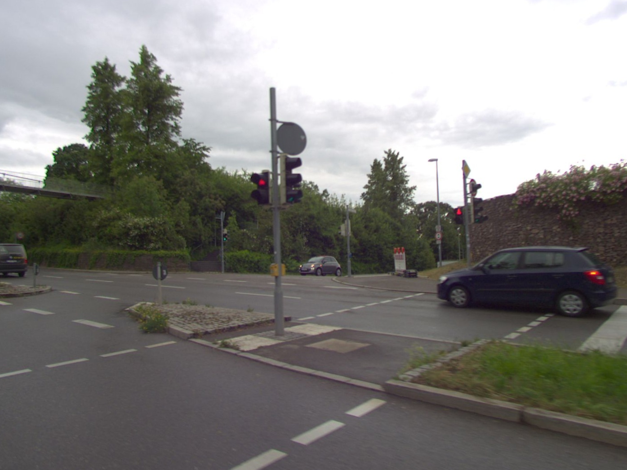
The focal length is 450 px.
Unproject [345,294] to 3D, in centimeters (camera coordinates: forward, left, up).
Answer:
(1492, -108, -191)

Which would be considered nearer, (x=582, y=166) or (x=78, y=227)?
(x=582, y=166)

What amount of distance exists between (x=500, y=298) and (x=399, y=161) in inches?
1834

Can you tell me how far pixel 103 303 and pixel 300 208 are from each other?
32.9 meters

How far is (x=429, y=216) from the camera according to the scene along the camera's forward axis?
76314 millimetres

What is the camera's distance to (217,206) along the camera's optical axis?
39685 millimetres

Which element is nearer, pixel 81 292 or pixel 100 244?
pixel 81 292

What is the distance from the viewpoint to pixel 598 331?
8952 millimetres

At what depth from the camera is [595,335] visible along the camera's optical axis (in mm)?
7491

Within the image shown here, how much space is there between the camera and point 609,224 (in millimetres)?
16506

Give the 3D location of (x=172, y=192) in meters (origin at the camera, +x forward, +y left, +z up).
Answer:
(41.70, 13.18, 3.88)

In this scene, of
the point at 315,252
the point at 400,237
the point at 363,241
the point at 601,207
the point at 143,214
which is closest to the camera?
the point at 601,207

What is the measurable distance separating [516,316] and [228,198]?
34.3 m

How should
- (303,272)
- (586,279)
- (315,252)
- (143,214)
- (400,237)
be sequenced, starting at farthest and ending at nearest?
(400,237)
(315,252)
(143,214)
(303,272)
(586,279)

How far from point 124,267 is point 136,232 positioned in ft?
8.13

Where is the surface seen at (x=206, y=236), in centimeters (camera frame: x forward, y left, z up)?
(3837, 925, -8)

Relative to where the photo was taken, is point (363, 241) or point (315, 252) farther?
point (363, 241)

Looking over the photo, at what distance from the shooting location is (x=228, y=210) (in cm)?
4174

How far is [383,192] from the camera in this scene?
61.1m

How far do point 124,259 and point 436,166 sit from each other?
22705mm

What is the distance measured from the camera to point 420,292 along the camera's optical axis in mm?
14564

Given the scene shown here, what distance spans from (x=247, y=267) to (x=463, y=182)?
864 inches

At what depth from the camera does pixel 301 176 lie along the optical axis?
7.55m
